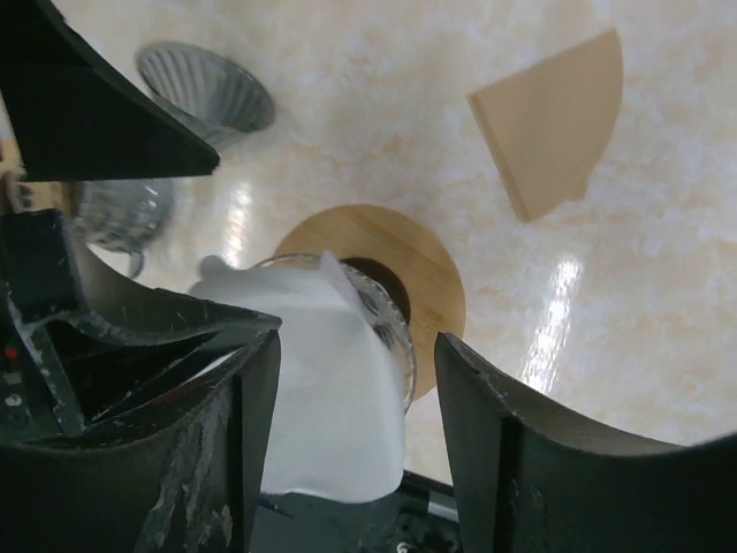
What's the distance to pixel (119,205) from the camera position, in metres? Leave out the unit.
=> 0.372
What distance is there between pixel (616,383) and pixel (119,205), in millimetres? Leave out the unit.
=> 434
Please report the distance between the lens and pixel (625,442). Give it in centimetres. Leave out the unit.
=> 6.5
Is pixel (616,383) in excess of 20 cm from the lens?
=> yes
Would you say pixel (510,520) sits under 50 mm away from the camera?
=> no
